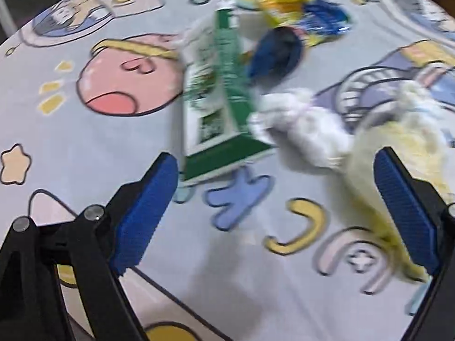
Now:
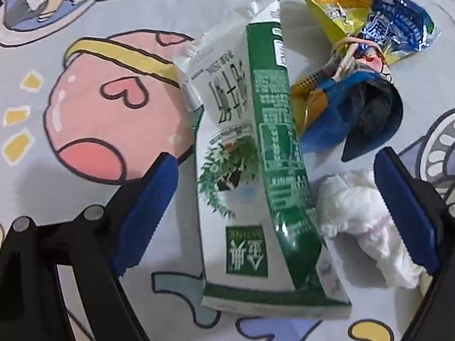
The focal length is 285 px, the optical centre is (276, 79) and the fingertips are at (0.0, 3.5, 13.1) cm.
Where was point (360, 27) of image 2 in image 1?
[294, 21]
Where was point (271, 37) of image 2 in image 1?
[231, 22]
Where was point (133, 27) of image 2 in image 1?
[143, 32]
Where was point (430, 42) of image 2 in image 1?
[348, 29]
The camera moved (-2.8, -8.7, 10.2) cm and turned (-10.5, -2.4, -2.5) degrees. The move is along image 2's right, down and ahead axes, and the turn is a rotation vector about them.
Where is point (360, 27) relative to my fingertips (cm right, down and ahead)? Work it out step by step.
Match in image 1: (294, 21)
Lens distortion: small
Corrected for the turn = (294, 21) rotated by (10.5, 2.4, 2.5) degrees = (311, -35)
Shift in y = -35 - 27 = -62 px
Pixels from centre = -35 - 79 = -114 px
Depth = (focal length · move down - pixels from centre · move ahead) / shift = (285 · (-8.7) - (-114) · 10.2) / (-62) = (-2479.5 - (-1162.8)) / (-62) = -1316.7 / (-62) = 21.2 cm
Right of the camera ≈ 6.6 cm
Down from the camera ≈ -4.1 cm
Offset = (right, down, depth) - fingertips = (6.6, -4.1, 21.2) - (0.0, 3.5, 13.1) = (6.6, -7.6, 8.1) cm
If I closed now, would that point be between the fingertips? no
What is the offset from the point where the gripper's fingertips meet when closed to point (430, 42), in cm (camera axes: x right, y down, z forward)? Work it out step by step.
Match in image 1: (348, 29)
Lens distortion: large, but it mostly cancels out here
Corrected for the turn = (348, 29) rotated by (10.5, 2.4, 2.5) degrees = (368, -24)
Shift in y = -24 - 42 = -66 px
Pixels from centre = -24 - 79 = -103 px
Depth = (focal length · move down - pixels from centre · move ahead) / shift = (285 · (-8.7) - (-103) · 10.2) / (-66) = (-2479.5 - (-1050.6)) / (-66) = -1428.9 / (-66) = 21.7 cm
Right of the camera ≈ 13.2 cm
Down from the camera ≈ -3.2 cm
Offset = (right, down, depth) - fingertips = (13.2, -3.2, 21.7) - (0.0, 3.5, 13.1) = (13.2, -6.7, 8.6) cm
If I closed now, would that point be between the fingertips? no
